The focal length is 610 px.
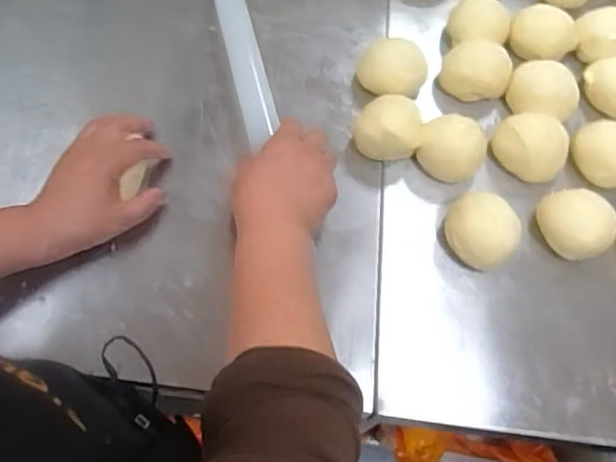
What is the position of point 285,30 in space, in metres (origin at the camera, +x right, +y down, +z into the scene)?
(-0.024, -0.211, 0.645)

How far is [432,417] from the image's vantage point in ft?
1.63

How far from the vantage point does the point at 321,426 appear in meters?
0.33

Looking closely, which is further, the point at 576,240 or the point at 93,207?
the point at 576,240

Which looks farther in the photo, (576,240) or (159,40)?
(159,40)

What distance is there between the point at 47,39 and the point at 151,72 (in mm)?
116

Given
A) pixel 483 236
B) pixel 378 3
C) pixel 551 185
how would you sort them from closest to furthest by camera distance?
pixel 483 236, pixel 551 185, pixel 378 3

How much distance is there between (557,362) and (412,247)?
0.491 feet

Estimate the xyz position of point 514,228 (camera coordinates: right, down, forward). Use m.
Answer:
(0.170, -0.002, 0.528)

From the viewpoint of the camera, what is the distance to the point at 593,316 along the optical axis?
0.56m

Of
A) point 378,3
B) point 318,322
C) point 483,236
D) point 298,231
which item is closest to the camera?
point 318,322

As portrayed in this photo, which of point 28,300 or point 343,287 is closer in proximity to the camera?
point 28,300

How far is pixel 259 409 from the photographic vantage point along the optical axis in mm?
327

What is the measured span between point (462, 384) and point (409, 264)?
10.9 centimetres

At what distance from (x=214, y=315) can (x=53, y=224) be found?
0.15 meters

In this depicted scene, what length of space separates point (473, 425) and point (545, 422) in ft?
0.19

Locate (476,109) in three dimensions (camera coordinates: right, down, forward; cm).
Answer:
(16.8, -12.3, 63.7)

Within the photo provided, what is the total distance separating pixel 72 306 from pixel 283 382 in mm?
253

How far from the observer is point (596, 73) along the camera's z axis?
25.49 inches

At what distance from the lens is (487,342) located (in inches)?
20.91

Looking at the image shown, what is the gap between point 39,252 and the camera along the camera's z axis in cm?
46.2

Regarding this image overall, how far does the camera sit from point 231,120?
1.942ft

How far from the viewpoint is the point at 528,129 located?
58.8cm
